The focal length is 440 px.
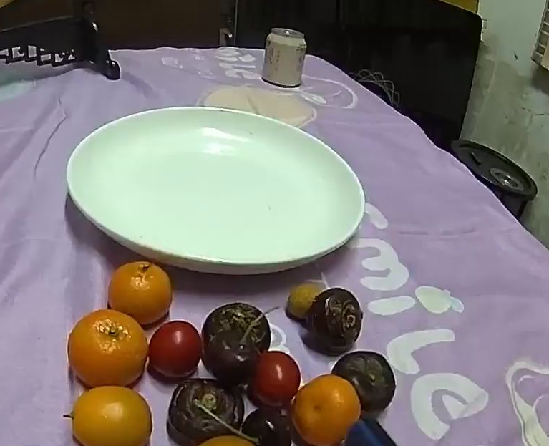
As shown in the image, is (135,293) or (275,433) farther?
(135,293)

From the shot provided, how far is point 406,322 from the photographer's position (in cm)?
31.7

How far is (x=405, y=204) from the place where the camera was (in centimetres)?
45.2

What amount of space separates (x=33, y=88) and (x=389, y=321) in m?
0.586

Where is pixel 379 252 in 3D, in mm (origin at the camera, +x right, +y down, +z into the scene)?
(93, 23, 378)

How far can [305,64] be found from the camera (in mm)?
828

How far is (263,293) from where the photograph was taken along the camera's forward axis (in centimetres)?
31.0

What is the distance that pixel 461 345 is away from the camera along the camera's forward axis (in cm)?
30.7

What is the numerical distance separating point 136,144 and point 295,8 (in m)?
1.072

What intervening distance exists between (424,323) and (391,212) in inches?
5.59

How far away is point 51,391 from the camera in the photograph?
20.6 centimetres

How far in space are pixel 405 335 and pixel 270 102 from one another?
0.410 meters

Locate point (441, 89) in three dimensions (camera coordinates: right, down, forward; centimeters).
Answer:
(67.3, -53.2, 159.1)

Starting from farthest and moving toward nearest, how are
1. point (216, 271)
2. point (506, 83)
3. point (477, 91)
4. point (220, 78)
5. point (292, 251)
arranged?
point (477, 91), point (506, 83), point (220, 78), point (292, 251), point (216, 271)

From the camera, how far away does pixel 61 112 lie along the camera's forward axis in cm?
49.6

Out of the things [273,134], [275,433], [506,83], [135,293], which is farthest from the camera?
[506,83]

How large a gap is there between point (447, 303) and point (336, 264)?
10.0 centimetres

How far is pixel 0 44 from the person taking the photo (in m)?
0.529

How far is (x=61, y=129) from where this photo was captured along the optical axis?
0.455m

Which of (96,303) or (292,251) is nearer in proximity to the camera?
(96,303)

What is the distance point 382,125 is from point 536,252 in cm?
28.1

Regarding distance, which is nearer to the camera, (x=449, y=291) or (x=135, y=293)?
(x=135, y=293)

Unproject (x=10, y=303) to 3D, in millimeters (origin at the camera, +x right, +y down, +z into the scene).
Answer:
(-171, 50, 246)
